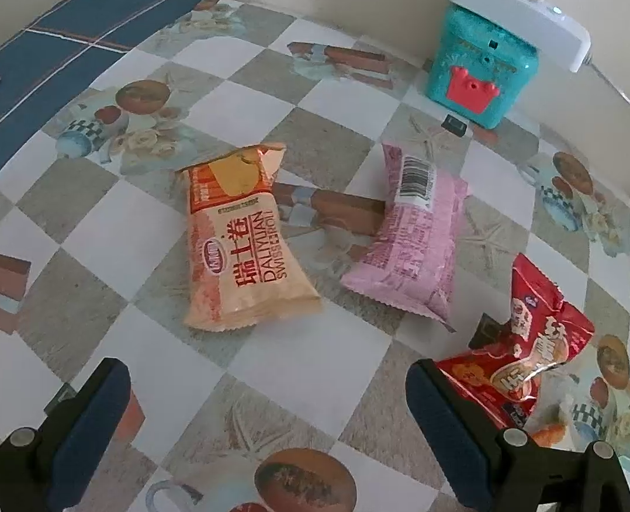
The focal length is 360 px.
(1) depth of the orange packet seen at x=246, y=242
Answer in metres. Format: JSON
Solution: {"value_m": 0.163}
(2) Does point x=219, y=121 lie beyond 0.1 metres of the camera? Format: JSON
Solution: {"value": true}
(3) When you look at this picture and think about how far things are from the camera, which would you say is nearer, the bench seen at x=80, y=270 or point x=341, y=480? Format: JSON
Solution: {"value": "point x=341, y=480"}
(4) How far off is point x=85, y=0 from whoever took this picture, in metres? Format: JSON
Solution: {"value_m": 0.340}
